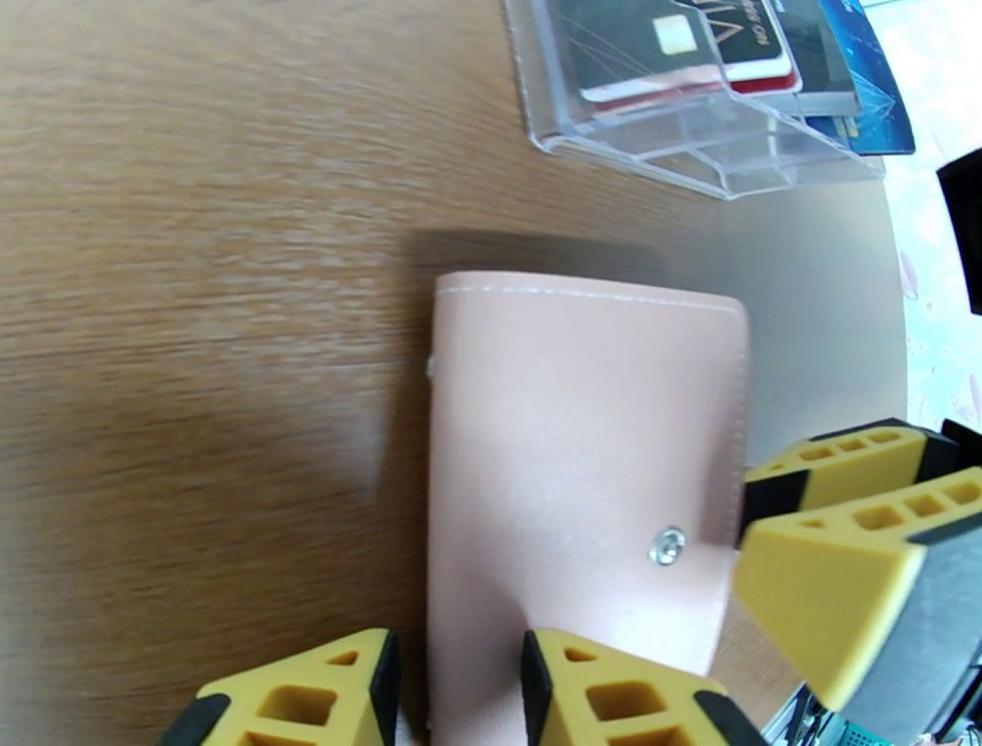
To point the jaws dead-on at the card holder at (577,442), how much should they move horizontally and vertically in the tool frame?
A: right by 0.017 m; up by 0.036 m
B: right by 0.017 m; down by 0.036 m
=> A
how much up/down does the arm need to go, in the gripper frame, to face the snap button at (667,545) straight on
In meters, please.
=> Up by 0.012 m
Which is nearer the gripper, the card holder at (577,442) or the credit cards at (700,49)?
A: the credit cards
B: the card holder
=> B
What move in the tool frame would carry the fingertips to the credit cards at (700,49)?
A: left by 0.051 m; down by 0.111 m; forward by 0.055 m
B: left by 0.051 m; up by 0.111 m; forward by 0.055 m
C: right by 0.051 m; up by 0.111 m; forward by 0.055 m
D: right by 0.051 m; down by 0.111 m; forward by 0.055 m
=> C
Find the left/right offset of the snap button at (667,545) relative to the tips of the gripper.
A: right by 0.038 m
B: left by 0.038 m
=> A
